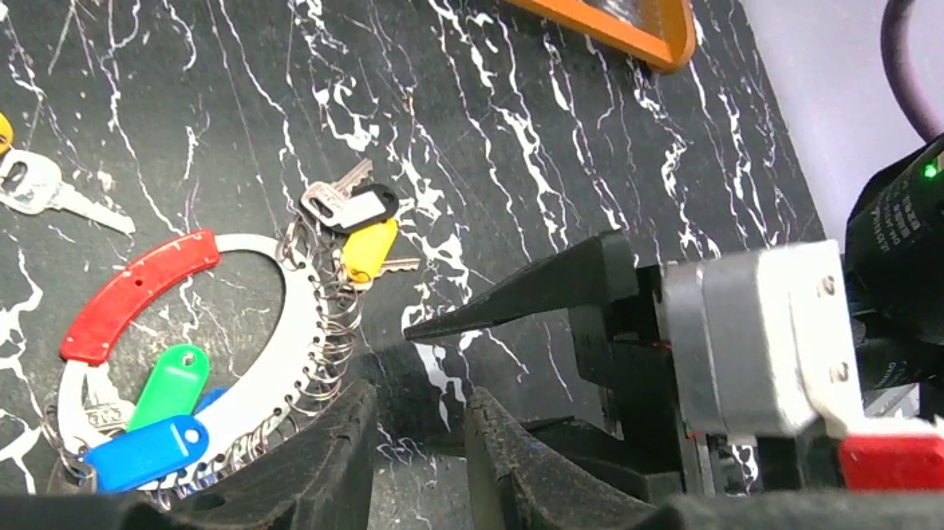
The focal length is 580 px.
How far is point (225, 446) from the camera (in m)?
0.249
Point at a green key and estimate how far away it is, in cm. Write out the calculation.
Pixel: (180, 374)
Edges: (158, 420), (193, 345)
Size in the image = sqrt((193 - 158)**2 + (420 - 345)**2) = 83 px
Actual size ~ 3.3 cm
Depth = focal length * actual size / size in the image = 580 * 3.3 / 83 = 23.1 cm
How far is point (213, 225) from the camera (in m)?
0.274
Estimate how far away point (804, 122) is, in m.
0.631
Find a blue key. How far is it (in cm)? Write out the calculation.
Pixel: (160, 449)
Edges: (139, 430), (159, 476)
Size in the image = sqrt((159 - 139)**2 + (476 - 430)**2) = 50 px
Actual size ~ 2.0 cm
Depth = focal length * actual size / size in the image = 580 * 2.0 / 50 = 23.2 cm
